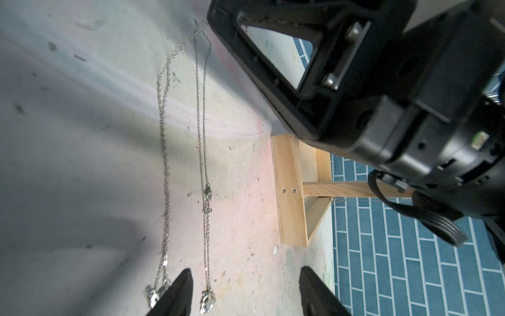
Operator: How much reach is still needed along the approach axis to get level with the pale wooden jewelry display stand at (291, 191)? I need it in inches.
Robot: 5.7 in
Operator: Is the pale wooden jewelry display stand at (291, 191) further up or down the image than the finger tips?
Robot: Up
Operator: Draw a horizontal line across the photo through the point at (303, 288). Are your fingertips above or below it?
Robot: Above
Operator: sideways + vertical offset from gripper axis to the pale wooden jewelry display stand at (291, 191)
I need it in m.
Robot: Right by 0.062 m and down by 0.049 m
